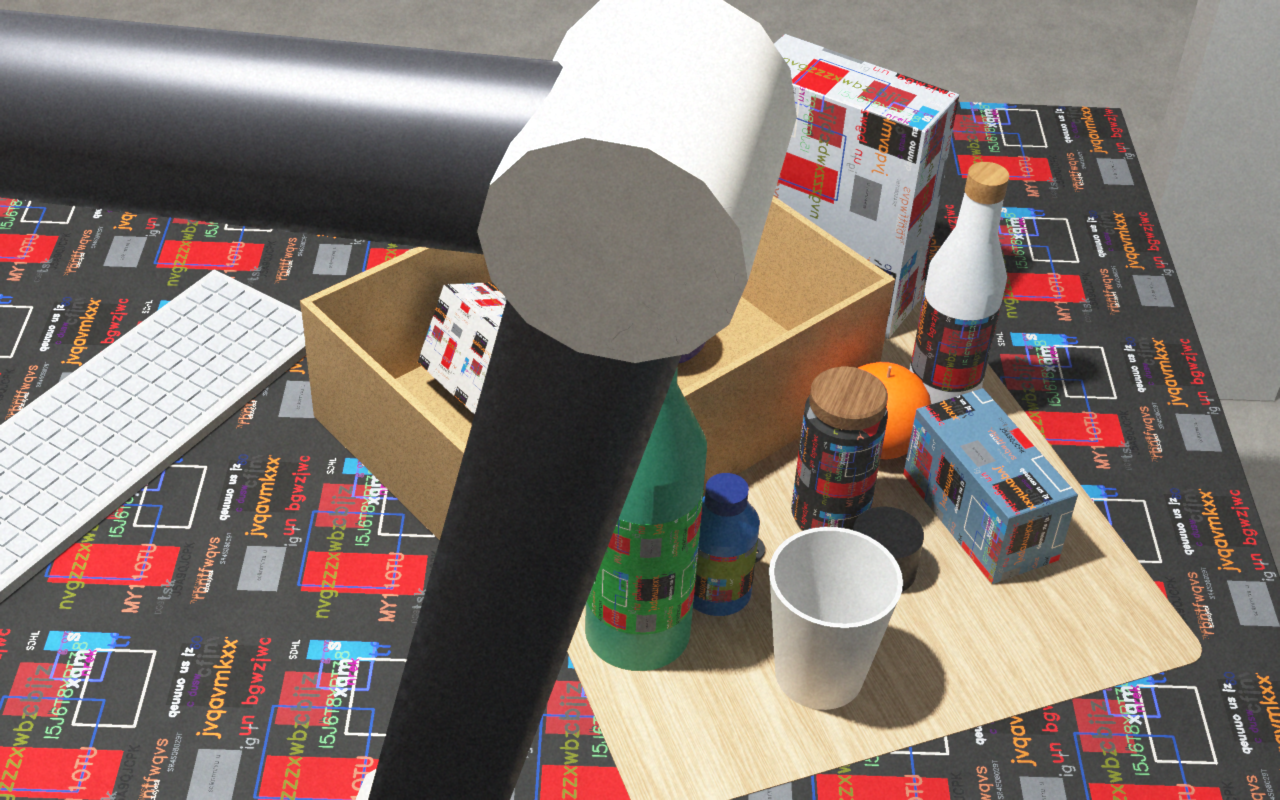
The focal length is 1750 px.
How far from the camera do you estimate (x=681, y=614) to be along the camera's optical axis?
1.211 meters

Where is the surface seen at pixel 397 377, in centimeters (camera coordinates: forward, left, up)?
(144.2, 19.9, 1.9)

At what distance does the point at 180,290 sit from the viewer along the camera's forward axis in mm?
1521

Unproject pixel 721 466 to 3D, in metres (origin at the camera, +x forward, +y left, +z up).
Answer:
(1.357, -0.063, -0.051)

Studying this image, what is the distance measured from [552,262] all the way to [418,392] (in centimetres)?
85.7

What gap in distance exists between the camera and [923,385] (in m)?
1.375

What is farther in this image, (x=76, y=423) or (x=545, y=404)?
(x=76, y=423)

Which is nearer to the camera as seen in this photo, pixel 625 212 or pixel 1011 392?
pixel 625 212

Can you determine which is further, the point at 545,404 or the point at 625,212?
the point at 545,404

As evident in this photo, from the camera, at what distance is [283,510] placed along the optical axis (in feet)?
4.378

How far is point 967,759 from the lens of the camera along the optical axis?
118.9 cm

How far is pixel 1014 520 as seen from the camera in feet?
4.136

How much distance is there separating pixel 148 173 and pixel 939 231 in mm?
1099

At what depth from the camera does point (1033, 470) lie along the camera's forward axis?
129.2 centimetres

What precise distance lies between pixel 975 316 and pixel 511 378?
755mm

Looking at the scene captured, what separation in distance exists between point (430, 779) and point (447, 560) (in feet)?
0.480

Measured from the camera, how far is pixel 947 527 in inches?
52.86
